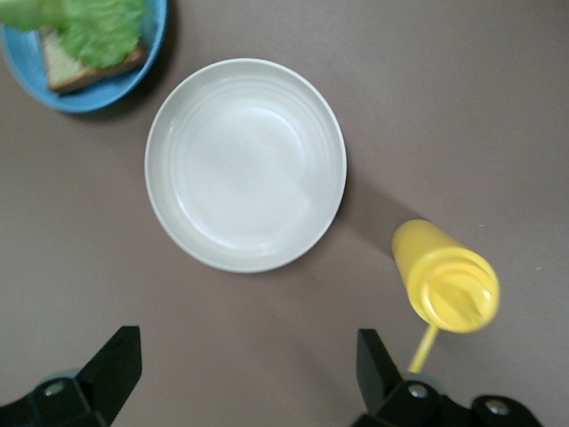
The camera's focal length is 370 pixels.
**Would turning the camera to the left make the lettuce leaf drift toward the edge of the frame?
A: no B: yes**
A

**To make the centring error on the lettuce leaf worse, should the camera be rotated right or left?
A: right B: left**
A

